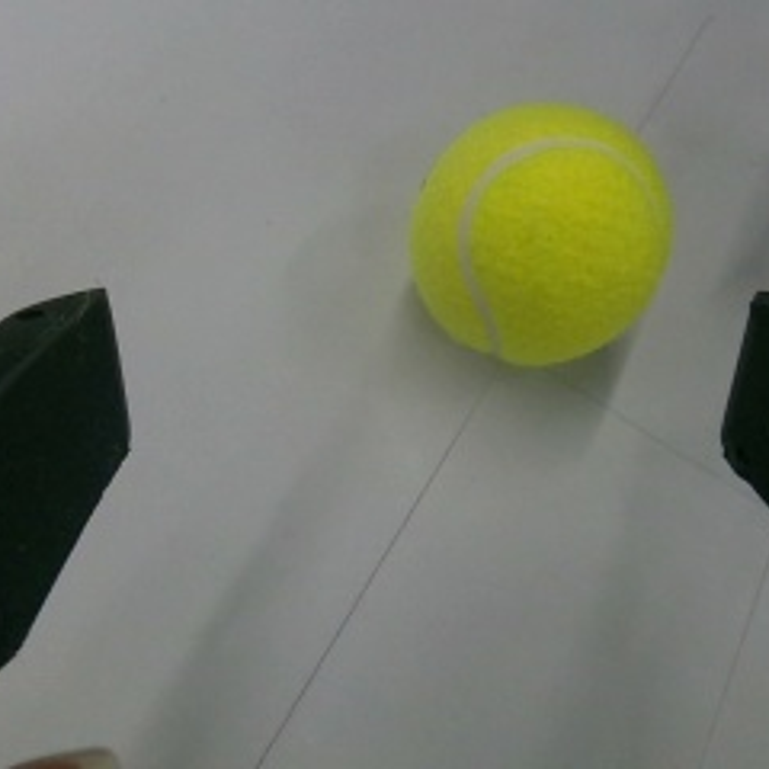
required jaw opening for the tennis ball (millimeters) ... 61
